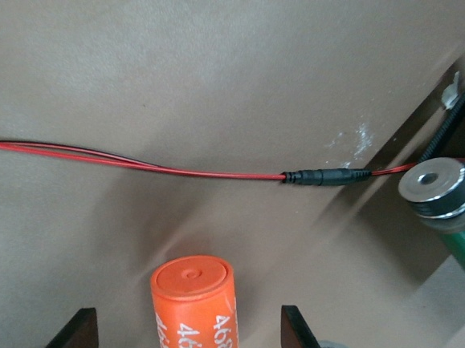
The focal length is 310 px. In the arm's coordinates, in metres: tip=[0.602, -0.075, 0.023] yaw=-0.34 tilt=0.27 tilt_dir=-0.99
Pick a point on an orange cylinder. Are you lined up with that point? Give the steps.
Orange cylinder: pixel (191, 321)
Spot straight below the gripper: (190, 313)
Error right in the image: about -0.001 m
Error up in the image: about 0.004 m
Image right, in the arm's axes = (cos(yaw), sin(yaw)) = (cos(-0.34), sin(-0.34)) = (0.943, -0.333)
Image up, in the arm's axes = (-sin(yaw), cos(yaw)) = (0.333, 0.943)
Move = error right * image right + error up * image up = -0.001 * (0.943, -0.333) + 0.004 * (0.333, 0.943) = (0.000, 0.004) m
New position = tip + move = (0.602, -0.075) + (0.000, 0.004) = (0.602, -0.071) m
Distance to move = sqrt(0.000^2 + 0.004^2) = 0.004 m
Lined up (within 0.02 m)? 0.004 < 0.02, so yes
